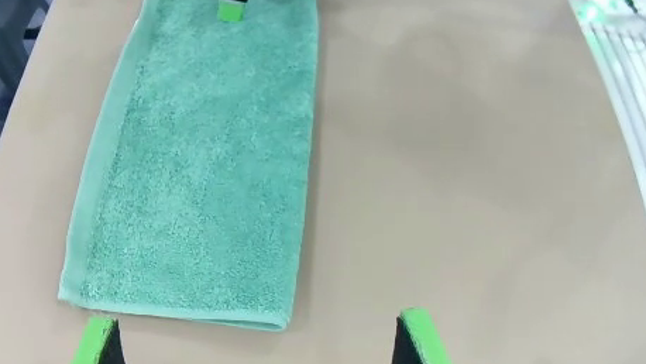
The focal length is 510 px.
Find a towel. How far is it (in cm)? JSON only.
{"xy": [185, 229], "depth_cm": 38.2}
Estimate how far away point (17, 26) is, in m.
1.213
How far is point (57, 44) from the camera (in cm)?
47.8
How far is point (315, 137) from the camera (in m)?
0.419
